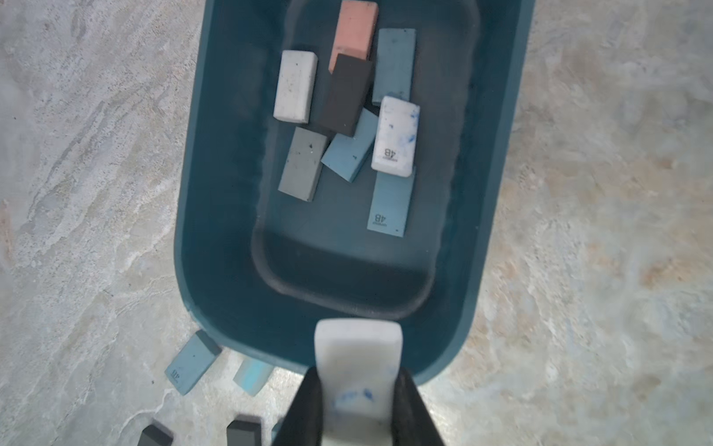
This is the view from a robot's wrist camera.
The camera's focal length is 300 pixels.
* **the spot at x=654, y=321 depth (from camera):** 178 mm
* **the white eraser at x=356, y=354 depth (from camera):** 87 mm
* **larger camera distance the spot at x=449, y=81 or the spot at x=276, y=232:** the spot at x=276, y=232
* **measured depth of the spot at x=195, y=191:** 173 mm
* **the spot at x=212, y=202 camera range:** 186 mm
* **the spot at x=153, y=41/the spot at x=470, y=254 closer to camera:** the spot at x=470, y=254
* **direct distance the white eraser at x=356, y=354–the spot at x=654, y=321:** 202 mm
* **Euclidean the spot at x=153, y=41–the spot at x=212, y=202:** 164 mm
